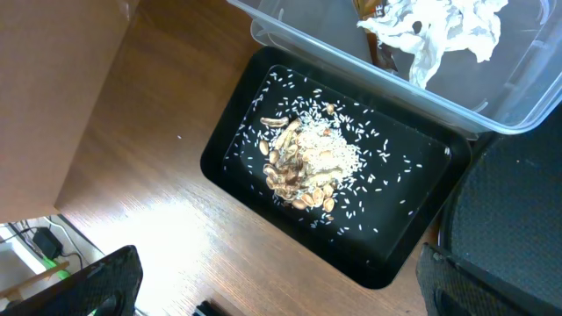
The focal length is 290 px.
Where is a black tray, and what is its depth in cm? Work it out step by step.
Pixel: (367, 253)
Endpoints: (234, 93), (429, 222)
Apparent size = sqrt((429 - 234)^2 + (222 - 93)^2) = 234 px
Real size ≈ 27.9 cm
Distance from the camera = focal length * real size / apparent size = 290 * 27.9 / 234 = 34.6 cm
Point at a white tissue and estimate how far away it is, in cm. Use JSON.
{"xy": [459, 22], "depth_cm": 28.0}
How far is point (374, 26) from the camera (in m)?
0.30
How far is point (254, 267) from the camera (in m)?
0.40
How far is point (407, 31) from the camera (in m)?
0.30
